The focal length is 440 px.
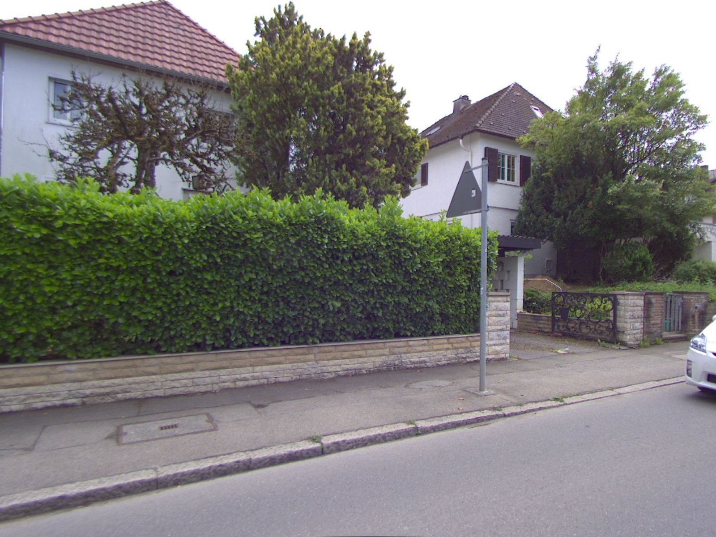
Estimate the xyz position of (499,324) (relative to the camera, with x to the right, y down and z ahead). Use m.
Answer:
(2.50, 0.95, 7.67)

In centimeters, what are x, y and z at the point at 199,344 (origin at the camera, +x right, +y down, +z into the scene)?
(-191, 88, 540)

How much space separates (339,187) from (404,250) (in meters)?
3.54

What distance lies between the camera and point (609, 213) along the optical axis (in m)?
14.1

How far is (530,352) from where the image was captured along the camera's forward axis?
8.18 meters

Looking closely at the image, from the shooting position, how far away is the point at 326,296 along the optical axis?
19.7 feet

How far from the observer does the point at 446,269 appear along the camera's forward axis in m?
6.94

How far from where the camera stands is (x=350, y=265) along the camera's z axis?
237 inches

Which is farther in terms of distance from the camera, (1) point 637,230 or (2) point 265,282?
(1) point 637,230

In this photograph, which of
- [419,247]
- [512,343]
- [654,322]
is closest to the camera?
[419,247]

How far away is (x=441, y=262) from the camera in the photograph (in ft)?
22.7

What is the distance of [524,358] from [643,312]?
13.8 ft

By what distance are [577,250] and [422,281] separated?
15263 mm

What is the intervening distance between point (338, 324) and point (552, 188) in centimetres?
1253

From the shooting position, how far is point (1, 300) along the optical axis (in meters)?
4.45

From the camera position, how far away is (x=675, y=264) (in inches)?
539

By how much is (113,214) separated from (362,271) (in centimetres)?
303

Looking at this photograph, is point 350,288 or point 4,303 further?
point 350,288

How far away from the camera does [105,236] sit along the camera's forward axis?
4.71 metres

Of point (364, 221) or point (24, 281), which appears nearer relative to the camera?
point (24, 281)

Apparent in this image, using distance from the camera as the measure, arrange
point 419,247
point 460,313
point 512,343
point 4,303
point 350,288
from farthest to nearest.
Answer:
1. point 512,343
2. point 460,313
3. point 419,247
4. point 350,288
5. point 4,303

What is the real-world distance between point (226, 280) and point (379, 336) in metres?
2.44

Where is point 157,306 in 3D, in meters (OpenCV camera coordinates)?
(-2.23, 0.40, 5.01)
